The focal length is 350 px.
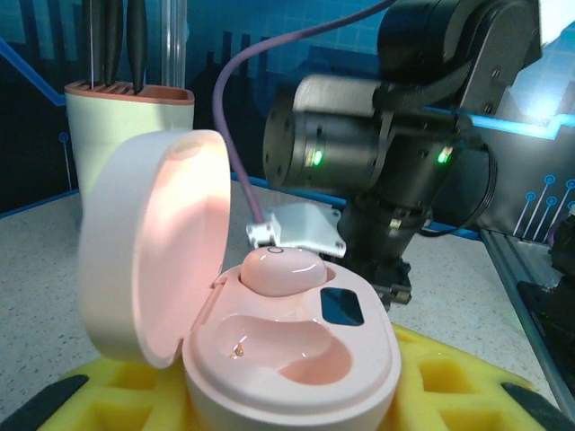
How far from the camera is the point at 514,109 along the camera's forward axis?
630mm

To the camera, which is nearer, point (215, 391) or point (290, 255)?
point (215, 391)

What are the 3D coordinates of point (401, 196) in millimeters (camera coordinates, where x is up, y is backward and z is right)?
(12, -228, 74)

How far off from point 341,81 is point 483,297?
419 millimetres

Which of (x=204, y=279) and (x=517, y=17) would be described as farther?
(x=517, y=17)

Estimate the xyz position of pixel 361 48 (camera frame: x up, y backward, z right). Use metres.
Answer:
(0.325, -0.677, 0.144)

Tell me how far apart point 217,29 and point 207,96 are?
0.14 meters

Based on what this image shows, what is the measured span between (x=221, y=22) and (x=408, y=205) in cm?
68.9

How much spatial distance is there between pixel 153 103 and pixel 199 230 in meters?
0.32

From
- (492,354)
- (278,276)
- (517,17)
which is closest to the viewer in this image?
(278,276)

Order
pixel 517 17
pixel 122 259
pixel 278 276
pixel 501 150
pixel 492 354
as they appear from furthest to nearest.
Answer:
pixel 501 150 > pixel 492 354 > pixel 517 17 > pixel 278 276 > pixel 122 259

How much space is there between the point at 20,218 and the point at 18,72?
21.3cm

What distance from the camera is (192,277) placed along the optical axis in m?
0.08

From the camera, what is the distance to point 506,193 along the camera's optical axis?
2.237ft

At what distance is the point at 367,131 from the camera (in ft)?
0.65

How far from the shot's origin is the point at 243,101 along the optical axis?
2.588 feet

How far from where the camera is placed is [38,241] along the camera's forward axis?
45.2cm

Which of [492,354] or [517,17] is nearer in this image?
[517,17]

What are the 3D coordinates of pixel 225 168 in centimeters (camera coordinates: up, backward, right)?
(1.2, -9.1, -1.6)

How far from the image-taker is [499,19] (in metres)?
0.17

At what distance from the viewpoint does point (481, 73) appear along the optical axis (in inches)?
7.19

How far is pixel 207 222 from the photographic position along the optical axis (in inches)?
3.56

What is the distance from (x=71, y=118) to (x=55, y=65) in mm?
279
